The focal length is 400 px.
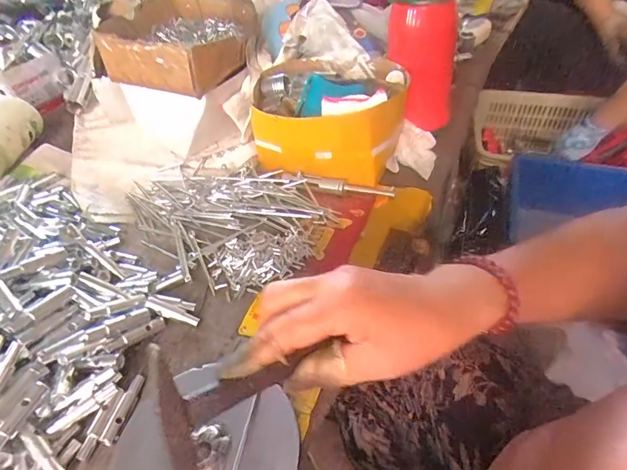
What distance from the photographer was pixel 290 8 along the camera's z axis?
628 millimetres

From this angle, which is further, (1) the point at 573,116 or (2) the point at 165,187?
(1) the point at 573,116

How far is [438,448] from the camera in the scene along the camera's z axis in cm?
44.0

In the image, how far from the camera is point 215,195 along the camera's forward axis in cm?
47.5

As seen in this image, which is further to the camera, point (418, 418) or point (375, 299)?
point (418, 418)

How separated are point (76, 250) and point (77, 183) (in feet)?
0.527

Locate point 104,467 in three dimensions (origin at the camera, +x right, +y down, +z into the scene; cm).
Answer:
(-14.5, 16.1, 27.5)

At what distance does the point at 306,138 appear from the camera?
17.06 inches

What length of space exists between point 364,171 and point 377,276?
8.29 inches

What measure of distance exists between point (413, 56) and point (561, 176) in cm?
67.9

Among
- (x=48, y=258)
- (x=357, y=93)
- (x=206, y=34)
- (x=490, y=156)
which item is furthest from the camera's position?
(x=490, y=156)

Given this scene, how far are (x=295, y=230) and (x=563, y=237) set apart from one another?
0.811 feet

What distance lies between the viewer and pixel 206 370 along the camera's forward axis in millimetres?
316

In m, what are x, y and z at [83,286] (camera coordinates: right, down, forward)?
(-0.207, 0.047, 0.358)

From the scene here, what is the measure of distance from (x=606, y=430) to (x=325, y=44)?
47.0 centimetres

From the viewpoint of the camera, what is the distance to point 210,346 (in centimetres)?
34.0

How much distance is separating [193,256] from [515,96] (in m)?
1.183

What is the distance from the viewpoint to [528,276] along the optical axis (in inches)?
11.17

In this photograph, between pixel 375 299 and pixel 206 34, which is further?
pixel 206 34

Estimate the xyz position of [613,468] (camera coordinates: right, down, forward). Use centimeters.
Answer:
(16.7, 13.1, 22.2)

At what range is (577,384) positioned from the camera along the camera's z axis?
737 millimetres

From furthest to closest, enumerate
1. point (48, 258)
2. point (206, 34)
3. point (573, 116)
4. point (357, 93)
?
point (573, 116) → point (206, 34) → point (357, 93) → point (48, 258)

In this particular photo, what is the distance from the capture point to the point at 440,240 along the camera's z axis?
101.4 cm
